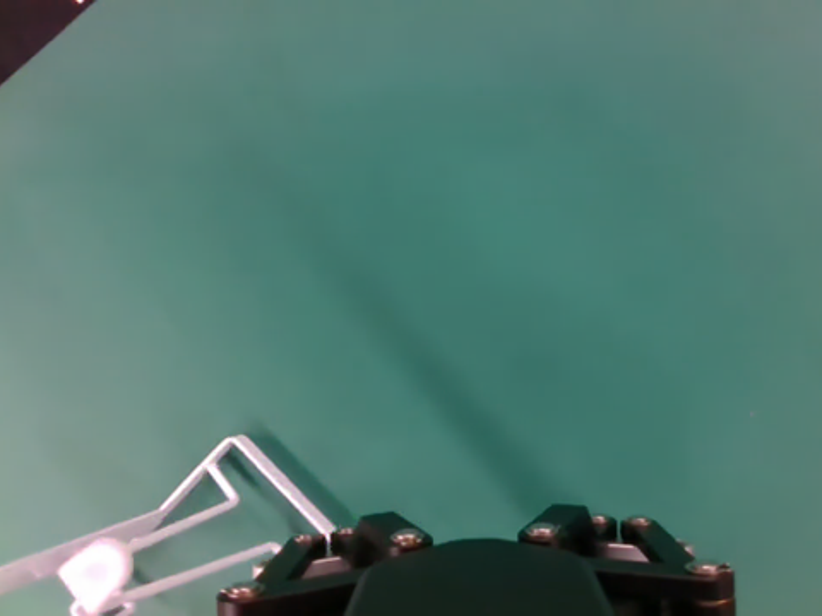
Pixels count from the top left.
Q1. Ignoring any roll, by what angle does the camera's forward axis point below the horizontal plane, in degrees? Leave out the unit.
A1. 78

